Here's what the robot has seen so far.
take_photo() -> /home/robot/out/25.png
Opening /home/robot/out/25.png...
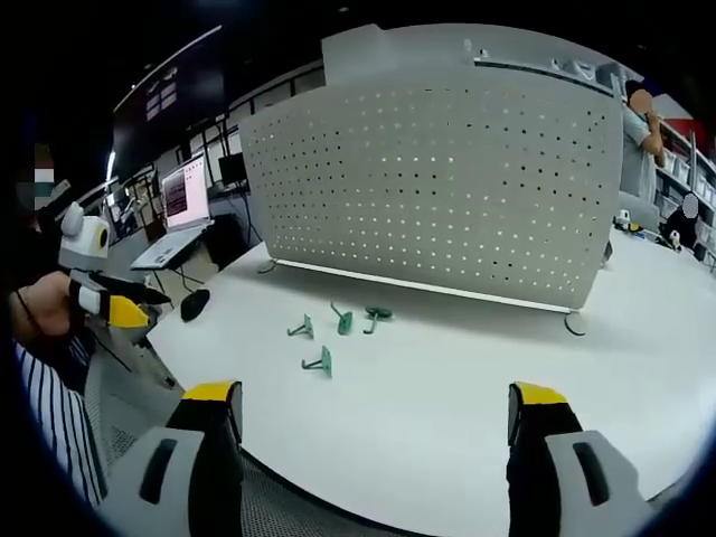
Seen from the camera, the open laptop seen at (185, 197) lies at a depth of 24 inches.
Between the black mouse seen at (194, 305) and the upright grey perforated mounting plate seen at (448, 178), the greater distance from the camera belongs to the black mouse.
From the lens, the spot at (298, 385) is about 11 inches away.
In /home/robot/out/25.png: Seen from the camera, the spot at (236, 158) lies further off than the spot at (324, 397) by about 77 inches.
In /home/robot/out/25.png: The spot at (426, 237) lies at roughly 15 inches from the camera.
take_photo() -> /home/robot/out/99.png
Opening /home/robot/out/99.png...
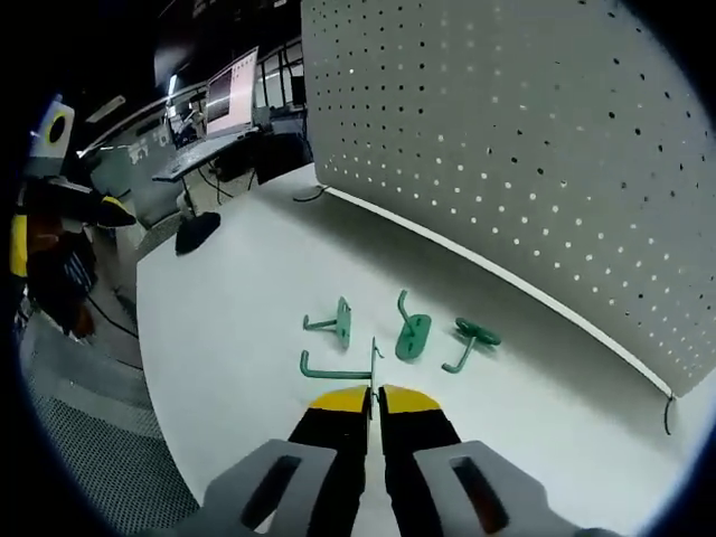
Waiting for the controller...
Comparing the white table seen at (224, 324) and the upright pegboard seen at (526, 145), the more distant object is the white table.
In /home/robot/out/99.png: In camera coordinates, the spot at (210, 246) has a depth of 12 inches.
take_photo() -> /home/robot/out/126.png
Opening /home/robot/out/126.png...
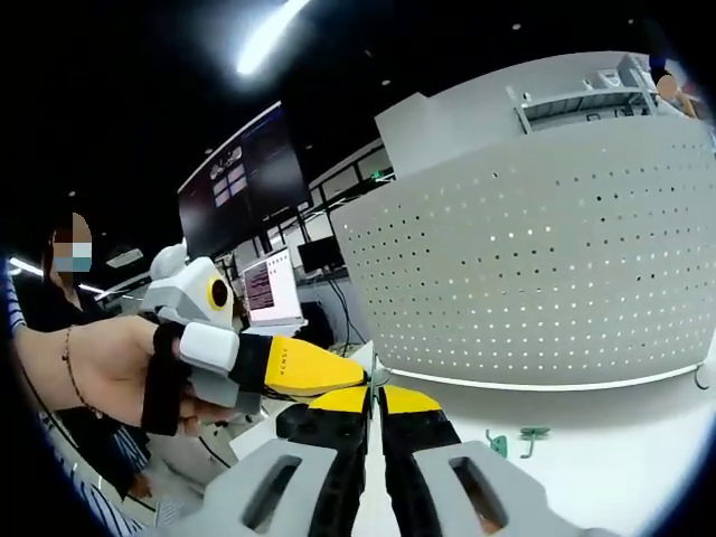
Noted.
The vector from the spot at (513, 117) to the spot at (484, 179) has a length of 107 inches.
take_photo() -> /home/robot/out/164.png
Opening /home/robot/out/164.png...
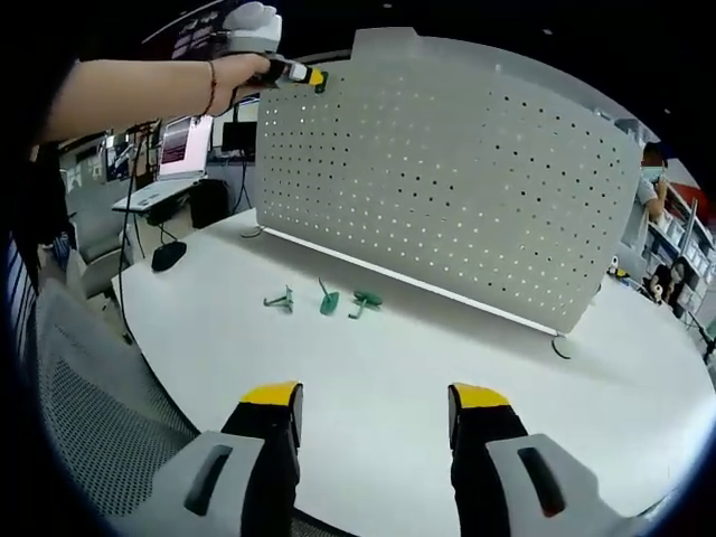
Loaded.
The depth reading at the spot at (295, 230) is 19 inches.
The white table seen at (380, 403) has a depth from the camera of 9 inches.
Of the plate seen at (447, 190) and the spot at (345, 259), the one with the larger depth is the spot at (345, 259).
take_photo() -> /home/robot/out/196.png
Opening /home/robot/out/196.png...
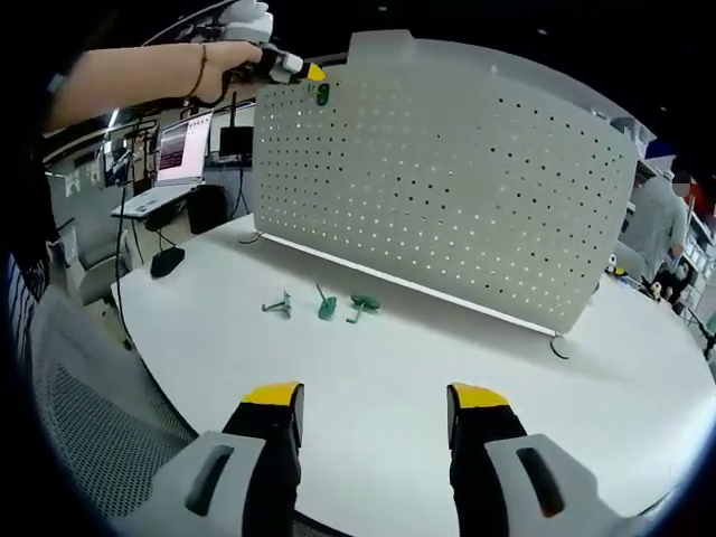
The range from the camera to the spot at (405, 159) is 13 inches.
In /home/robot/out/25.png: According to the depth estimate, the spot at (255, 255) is 25 inches from the camera.
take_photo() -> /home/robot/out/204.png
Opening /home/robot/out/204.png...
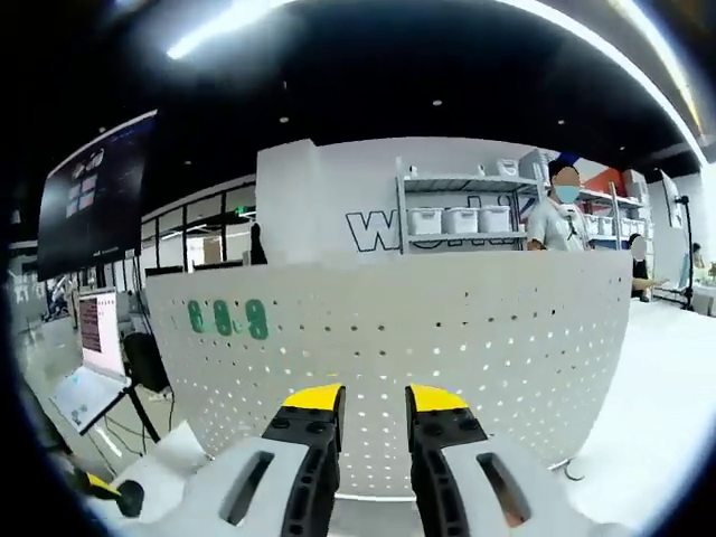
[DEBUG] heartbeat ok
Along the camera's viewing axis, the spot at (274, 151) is 104 inches out.
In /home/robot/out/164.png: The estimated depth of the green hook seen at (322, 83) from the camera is 11 inches.
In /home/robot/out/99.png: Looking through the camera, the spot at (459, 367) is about 7 inches away.
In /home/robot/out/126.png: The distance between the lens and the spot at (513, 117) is 74 inches.
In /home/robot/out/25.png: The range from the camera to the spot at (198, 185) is 23 inches.
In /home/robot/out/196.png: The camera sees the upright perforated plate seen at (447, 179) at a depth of 12 inches.
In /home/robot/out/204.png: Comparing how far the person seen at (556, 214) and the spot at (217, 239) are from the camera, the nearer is the person seen at (556, 214).
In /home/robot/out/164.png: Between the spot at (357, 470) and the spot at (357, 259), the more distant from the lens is the spot at (357, 259).
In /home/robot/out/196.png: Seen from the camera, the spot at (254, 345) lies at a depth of 10 inches.
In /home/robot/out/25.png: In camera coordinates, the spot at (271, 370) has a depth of 12 inches.
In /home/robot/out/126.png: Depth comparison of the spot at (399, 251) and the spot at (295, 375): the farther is the spot at (399, 251).
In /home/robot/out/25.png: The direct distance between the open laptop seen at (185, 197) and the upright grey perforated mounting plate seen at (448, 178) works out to 34 inches.
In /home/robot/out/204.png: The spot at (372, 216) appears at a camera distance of 107 inches.
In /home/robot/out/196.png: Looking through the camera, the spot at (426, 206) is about 13 inches away.
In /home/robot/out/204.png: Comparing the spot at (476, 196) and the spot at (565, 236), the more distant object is the spot at (476, 196).
